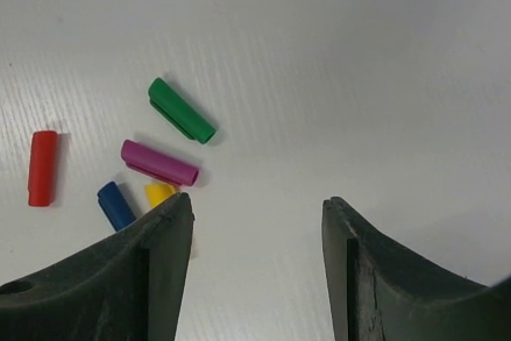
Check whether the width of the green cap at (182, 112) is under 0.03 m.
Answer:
yes
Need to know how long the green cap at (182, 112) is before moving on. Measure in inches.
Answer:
About 1.7 in, I think.
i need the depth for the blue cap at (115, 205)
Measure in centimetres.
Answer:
I'd estimate 24.2 cm.
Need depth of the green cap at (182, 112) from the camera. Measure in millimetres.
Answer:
The green cap at (182, 112) sits about 239 mm away.
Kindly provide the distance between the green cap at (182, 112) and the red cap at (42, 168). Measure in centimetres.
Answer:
Close to 8.3 cm.
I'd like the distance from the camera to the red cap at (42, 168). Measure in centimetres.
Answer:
Roughly 24.6 cm from the viewpoint.
